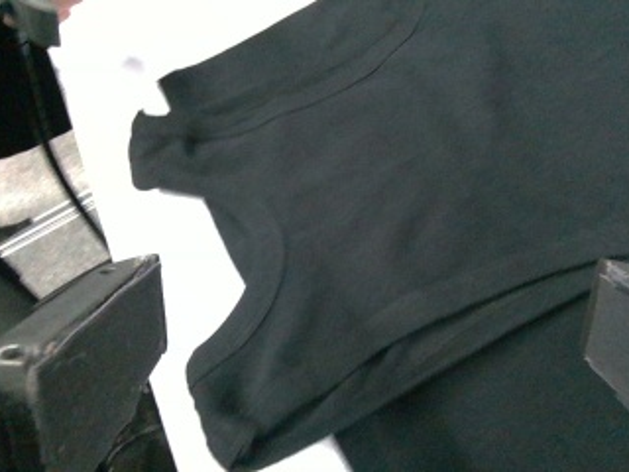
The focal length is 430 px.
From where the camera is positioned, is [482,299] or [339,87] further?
[339,87]

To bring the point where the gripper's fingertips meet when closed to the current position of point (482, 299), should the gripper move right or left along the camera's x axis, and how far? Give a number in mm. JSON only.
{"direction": "right", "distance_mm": 54}

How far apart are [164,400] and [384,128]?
0.569 feet

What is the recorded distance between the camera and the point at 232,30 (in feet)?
1.112

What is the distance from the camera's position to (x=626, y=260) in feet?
0.547

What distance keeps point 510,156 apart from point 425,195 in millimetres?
47

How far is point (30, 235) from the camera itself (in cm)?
120.4

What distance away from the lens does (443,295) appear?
0.564 feet

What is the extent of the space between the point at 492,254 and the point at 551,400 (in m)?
0.060

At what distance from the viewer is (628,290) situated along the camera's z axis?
76mm

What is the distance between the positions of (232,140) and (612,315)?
214 millimetres

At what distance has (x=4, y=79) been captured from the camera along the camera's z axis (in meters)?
1.034

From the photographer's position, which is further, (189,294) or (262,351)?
(189,294)

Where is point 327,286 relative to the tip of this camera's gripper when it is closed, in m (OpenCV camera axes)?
(-0.007, 0.015, 0.076)

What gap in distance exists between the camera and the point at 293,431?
0.165m

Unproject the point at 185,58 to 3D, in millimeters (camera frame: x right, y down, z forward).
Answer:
(-99, -137, 332)

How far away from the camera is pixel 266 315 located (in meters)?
0.187

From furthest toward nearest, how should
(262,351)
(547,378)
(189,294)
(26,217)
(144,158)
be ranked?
(26,217) → (144,158) → (189,294) → (262,351) → (547,378)

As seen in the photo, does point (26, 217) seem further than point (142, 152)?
Yes

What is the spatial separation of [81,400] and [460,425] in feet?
0.431

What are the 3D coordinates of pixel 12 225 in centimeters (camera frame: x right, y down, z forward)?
(-86.3, -3.1, 124.8)

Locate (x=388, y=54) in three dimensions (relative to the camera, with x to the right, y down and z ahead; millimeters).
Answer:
(47, -115, 269)

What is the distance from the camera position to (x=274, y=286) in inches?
7.61

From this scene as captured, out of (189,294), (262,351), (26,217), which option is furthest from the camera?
(26,217)

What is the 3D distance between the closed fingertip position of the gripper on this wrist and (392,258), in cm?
8.0

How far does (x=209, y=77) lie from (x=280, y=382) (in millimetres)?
228

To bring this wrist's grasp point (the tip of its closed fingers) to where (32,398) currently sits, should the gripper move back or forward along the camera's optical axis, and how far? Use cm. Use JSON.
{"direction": "back", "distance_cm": 5.7}
